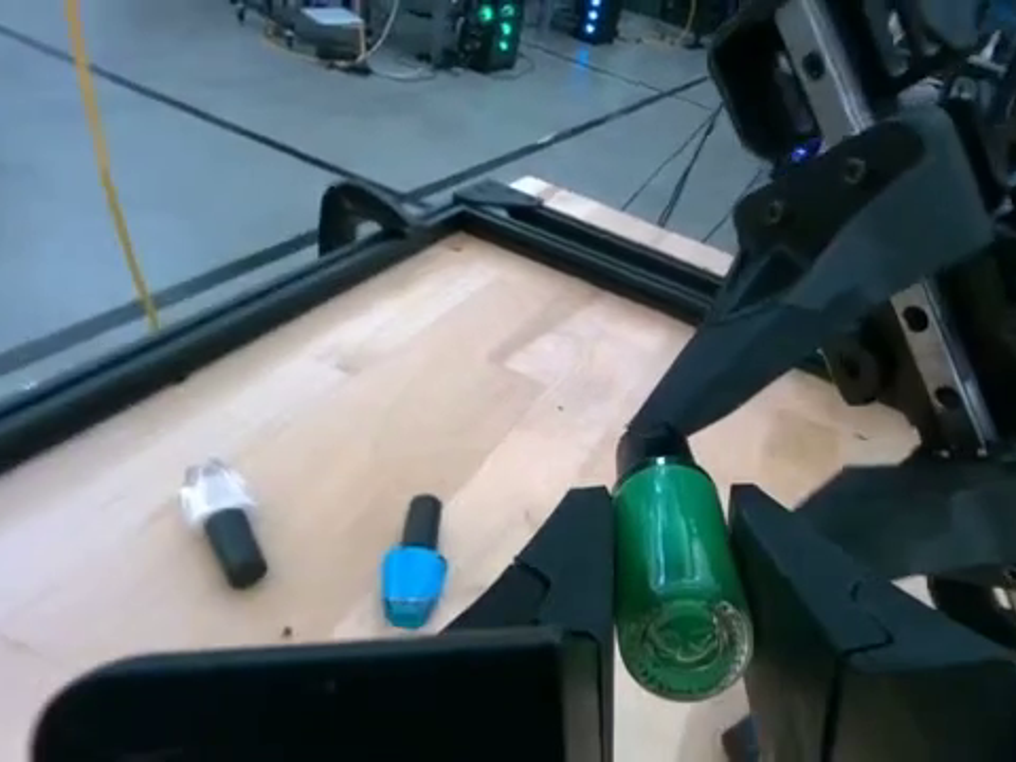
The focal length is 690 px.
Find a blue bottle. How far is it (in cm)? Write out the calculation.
Pixel: (413, 578)
Edge pixels: (381, 564), (445, 560)
Size in pixels = √((445 − 381)² + (564 − 560)²) = 64 px
True size ≈ 2.5 cm
Distance = focal length × true size ÷ size in pixels = 690 × 2.5 ÷ 64 = 27.0 cm
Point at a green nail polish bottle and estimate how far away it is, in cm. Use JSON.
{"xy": [674, 572], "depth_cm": 8.5}
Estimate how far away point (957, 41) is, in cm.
13.9
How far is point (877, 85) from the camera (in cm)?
15.0
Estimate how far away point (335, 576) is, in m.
0.285
